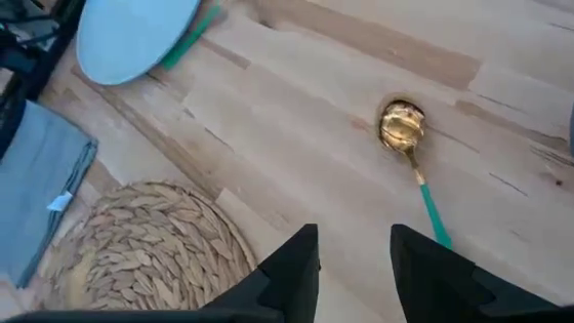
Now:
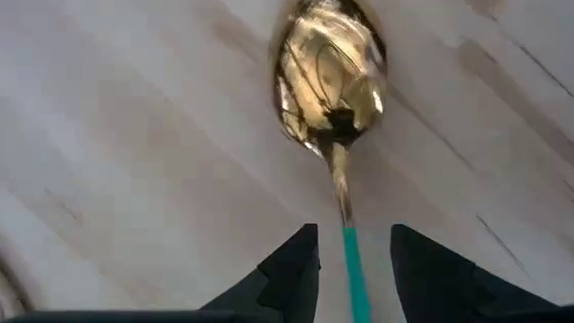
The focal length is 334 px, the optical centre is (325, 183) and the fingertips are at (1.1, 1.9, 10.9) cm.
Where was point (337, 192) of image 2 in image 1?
[415, 171]
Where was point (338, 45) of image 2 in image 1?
[404, 119]
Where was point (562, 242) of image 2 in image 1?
[541, 176]
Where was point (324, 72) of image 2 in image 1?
[399, 129]
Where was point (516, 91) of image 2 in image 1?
[488, 114]
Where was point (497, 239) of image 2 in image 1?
[505, 182]
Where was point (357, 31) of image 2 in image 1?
[411, 112]
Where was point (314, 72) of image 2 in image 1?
[395, 130]
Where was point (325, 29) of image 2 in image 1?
[397, 115]
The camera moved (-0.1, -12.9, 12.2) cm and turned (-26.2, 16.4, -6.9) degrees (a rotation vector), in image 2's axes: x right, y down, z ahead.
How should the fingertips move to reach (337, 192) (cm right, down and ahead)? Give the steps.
Match in image 1: (415, 171)
Lens distortion: small
Without the rotation = (415, 171) rotated by (26.2, -16.4, 6.9) degrees = (332, 13)
Parallax in y = 13 - 192 = -179 px
Pixels from centre = 13 - 183 = -170 px
Depth = (focal length * move down - pixels from centre * move ahead) / parallax = (334 * (-12.9) - (-170) * 12.2) / (-179) = (-4308.6 - (-2074)) / (-179) = -2234.6 / (-179) = 12.5 cm
Right of the camera = (x - centre x) * depth / focal length = (337 - 325) * 12.5 / 334 = 0.4 cm
Down from the camera = (y - centre y) * depth / focal length = (192 - 183) * 12.5 / 334 = 0.3 cm
From the fingertips = (right, down, depth) - fingertips = (0.4, 0.3, 12.5) - (1.1, 1.9, 10.9) = (-0.7, -1.6, 1.6) cm
If I closed now, would that point be between the fingertips? no
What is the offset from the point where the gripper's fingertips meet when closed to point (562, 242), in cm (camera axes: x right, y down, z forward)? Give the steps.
Match in image 1: (541, 176)
Lens distortion: small
Without the rotation = (541, 176) rotated by (26.2, -16.4, 6.9) degrees = (445, 43)
Parallax in y = 43 - 242 = -199 px
Pixels from centre = 43 - 183 = -140 px
Depth = (focal length * move down - pixels from centre * move ahead) / parallax = (334 * (-12.9) - (-140) * 12.2) / (-199) = (-4308.6 - (-1708)) / (-199) = -2600.6 / (-199) = 13.1 cm
Right of the camera = (x - centre x) * depth / focal length = (562 - 325) * 13.1 / 334 = 9.3 cm
Down from the camera = (y - centre y) * depth / focal length = (242 - 183) * 13.1 / 334 = 2.3 cm
From the fingertips = (right, down, depth) - fingertips = (9.3, 2.3, 13.1) - (1.1, 1.9, 10.9) = (8.2, 0.4, 2.2) cm
If I closed now, would that point be between the fingertips? no
